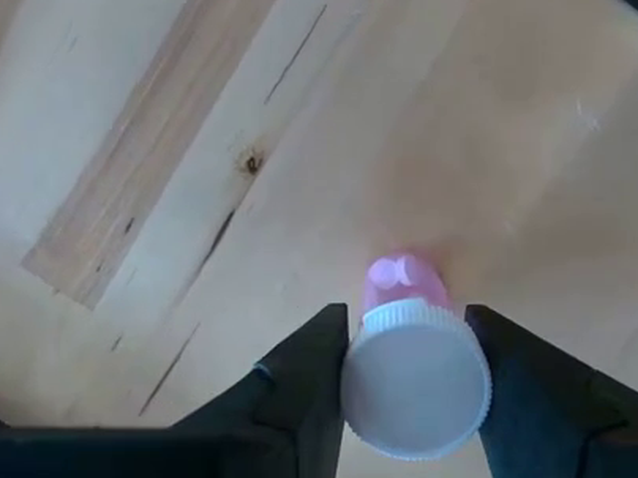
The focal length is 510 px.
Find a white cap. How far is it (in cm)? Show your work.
Pixel: (416, 380)
Endpoints: (416, 298), (416, 459)
Apparent size = 459 − 298 = 161 px
Actual size ≈ 2.8 cm
Distance from the camera = focal length × actual size ÷ apparent size = 510 × 2.8 ÷ 161 = 8.9 cm
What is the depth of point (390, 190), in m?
0.138
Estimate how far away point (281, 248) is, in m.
0.142
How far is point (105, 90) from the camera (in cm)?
13.6
